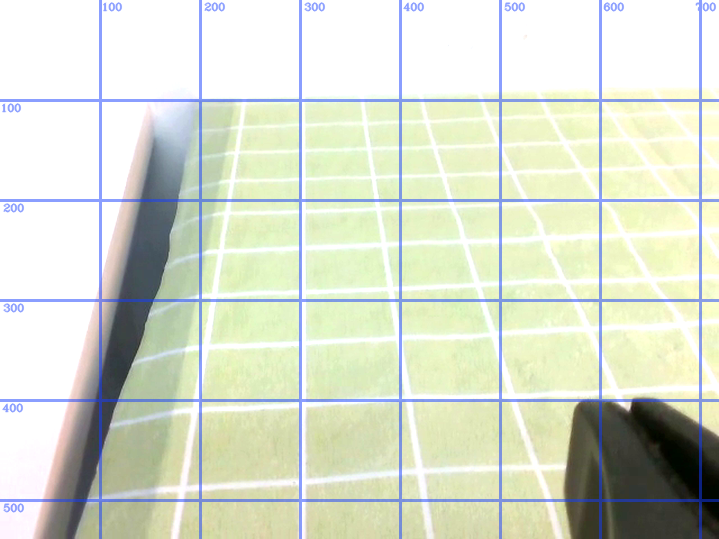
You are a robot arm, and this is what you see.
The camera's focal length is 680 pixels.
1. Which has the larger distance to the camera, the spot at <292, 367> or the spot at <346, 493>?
spot at <292, 367>
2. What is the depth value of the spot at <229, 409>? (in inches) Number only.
12.9
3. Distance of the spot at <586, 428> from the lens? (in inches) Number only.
4.1
